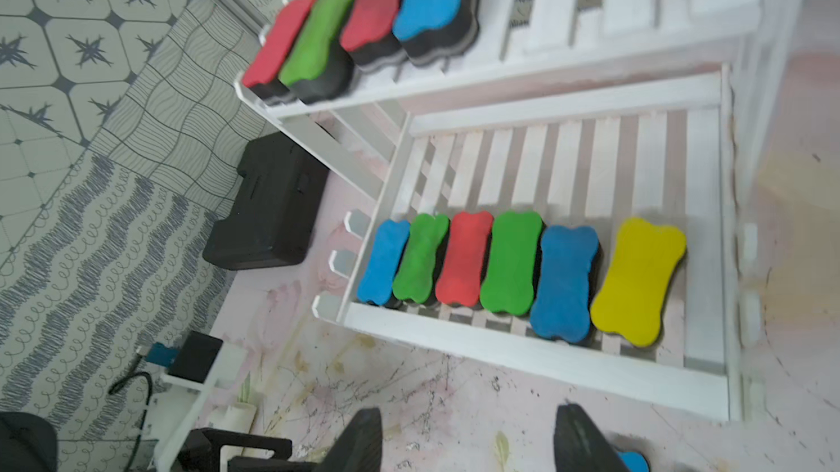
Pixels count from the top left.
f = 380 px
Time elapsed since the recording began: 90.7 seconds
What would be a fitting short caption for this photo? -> Colourful erasers on a white slatted rack
Is the blue eraser @ (564, 284)'s width under 0.02 m? -> Nope.
What would the yellow eraser @ (637, 281) measure tip to tip? I need it in meters. Digits only. -> 0.066
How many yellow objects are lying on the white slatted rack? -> One
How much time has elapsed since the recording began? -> 90.7 seconds have elapsed since the recording began.
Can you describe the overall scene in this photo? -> A white slatted rack with two visible levels stands on a pale, marbled surface and holds rows of brightly coloured, bone-shaped objects that look like erasers. A black case sits beside the rack, next to an area covered in grey and white patterns. Dark gripper fingers reach in from the bottom edge.
